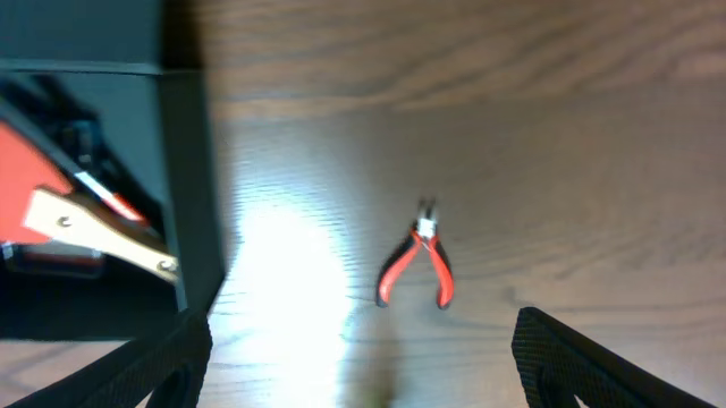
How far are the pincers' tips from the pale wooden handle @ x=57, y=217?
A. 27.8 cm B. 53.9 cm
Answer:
A.
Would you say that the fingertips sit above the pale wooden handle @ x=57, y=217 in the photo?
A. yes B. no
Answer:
B.
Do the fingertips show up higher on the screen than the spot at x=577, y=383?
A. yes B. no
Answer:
A.
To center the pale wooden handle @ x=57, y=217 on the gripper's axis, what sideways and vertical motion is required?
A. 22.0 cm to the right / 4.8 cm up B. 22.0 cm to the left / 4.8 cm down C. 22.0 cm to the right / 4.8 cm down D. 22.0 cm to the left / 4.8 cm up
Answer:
B.
